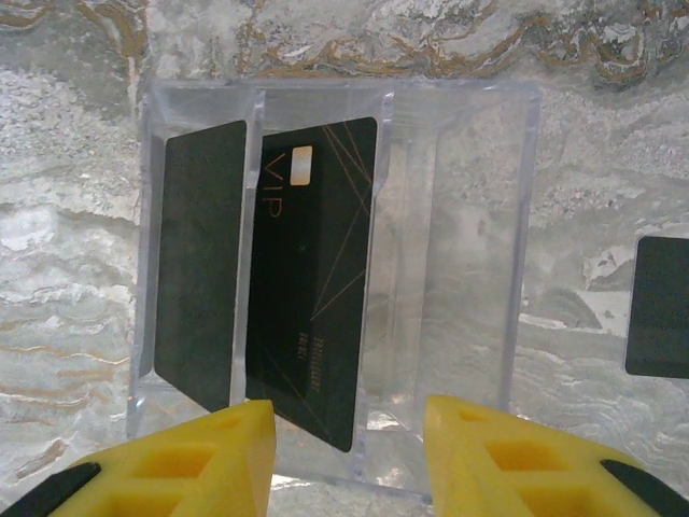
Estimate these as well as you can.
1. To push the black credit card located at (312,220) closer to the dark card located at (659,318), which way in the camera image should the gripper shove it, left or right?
right
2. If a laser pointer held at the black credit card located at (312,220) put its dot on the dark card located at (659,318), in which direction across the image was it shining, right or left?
right
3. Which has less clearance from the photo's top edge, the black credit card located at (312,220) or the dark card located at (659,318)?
the black credit card
